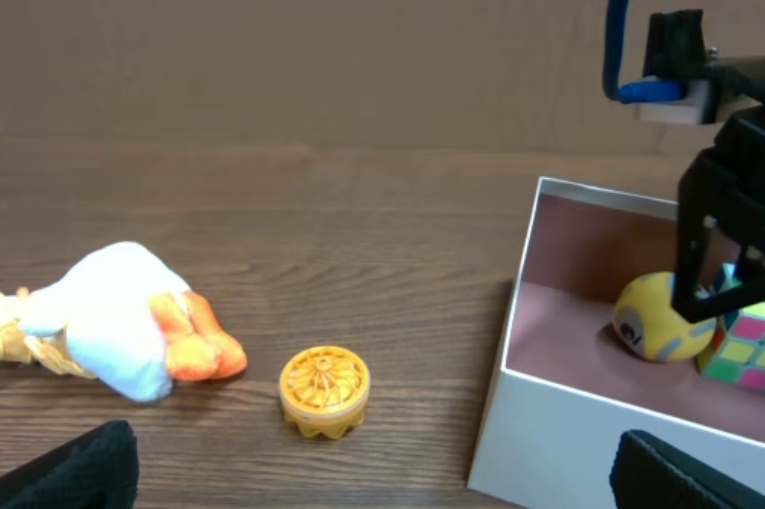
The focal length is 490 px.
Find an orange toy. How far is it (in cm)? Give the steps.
Position in the image: (324, 378)
Endpoints: (280, 392), (368, 392)
Span in pixels = 368 - 280 = 88 px
Physical span ≈ 4.8 cm
Distance from the camera = focal length · physical span / span in pixels = 490 · 4.8 / 88 = 26.7 cm
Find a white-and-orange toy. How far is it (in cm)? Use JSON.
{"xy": [116, 326], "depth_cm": 25.4}
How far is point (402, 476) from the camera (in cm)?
25.8
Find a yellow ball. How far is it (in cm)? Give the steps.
Position in the image: (666, 339)
Endpoints: (628, 285), (690, 356)
Span in pixels = √((690 - 628)² + (356 - 285)²) = 94 px
Physical span ≈ 5.7 cm
Distance from the camera = focal length · physical span / span in pixels = 490 · 5.7 / 94 = 29.7 cm
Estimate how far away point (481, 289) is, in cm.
38.6
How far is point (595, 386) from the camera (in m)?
0.312
